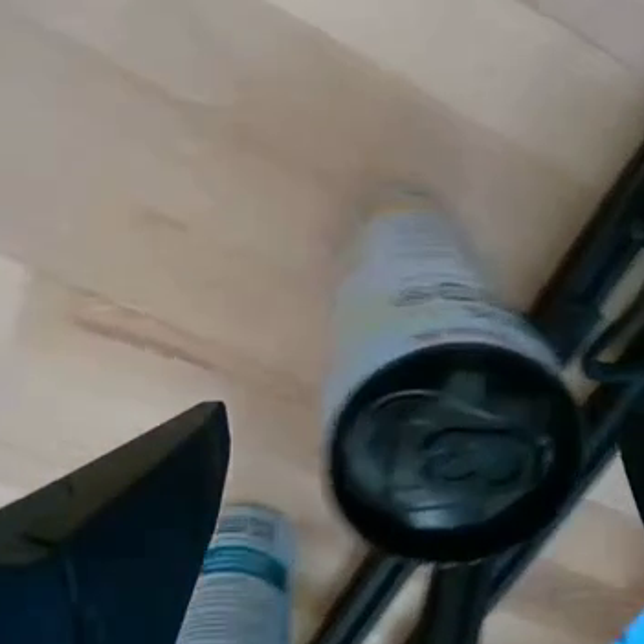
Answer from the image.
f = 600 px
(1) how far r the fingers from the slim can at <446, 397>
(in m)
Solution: 0.011 metres.
